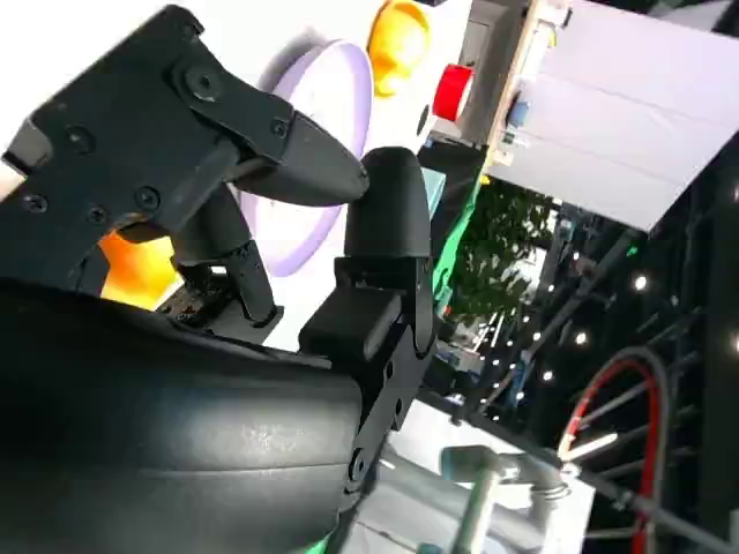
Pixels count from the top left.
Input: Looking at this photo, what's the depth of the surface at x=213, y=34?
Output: 0.23 m
